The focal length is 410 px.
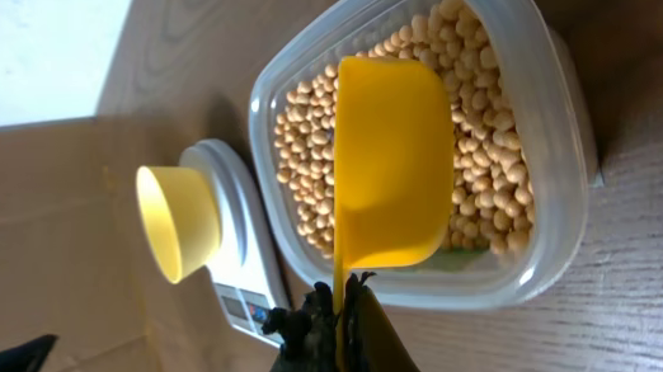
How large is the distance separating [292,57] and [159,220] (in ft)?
1.084

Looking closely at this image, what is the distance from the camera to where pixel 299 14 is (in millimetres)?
293

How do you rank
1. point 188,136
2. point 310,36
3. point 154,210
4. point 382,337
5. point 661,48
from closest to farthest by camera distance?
point 382,337
point 661,48
point 310,36
point 154,210
point 188,136

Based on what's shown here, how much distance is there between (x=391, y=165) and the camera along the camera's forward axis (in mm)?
105

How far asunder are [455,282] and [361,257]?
0.194ft

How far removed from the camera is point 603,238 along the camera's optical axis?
0.167m

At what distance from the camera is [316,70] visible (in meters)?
0.199

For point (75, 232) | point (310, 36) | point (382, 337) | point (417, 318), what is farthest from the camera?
point (75, 232)

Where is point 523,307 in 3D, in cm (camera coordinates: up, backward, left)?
(-6.0, -20.4, -9.4)

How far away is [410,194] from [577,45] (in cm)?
10.8

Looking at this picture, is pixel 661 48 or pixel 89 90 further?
pixel 89 90

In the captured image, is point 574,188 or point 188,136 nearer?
point 574,188

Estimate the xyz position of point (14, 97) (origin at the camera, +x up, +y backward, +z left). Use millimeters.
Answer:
(184, -833, 655)

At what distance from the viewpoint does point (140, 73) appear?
65.0 cm

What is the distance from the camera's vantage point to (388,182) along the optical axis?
10.5 cm

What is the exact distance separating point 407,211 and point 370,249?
14mm

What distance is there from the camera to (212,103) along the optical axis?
1.457 ft

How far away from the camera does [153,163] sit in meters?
0.707

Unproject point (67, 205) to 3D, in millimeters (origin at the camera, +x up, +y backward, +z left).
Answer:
(-49, -1045, 676)

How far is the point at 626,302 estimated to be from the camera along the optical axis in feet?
0.545

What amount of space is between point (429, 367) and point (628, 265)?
145 mm

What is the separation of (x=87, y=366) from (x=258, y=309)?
34.32 inches
